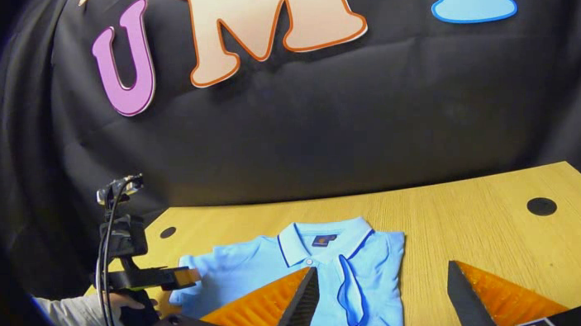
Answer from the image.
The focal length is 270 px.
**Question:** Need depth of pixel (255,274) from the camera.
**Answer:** About 0.39 metres

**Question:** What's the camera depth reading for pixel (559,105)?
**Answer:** About 0.31 metres

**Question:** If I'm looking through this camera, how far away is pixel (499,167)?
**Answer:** About 0.41 metres

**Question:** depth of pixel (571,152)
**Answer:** About 0.33 metres

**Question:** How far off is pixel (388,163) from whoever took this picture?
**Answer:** About 0.48 metres

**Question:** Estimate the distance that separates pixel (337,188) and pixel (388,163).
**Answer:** About 0.12 metres

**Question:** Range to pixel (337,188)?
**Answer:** About 0.54 metres

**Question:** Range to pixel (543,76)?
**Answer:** About 0.30 metres

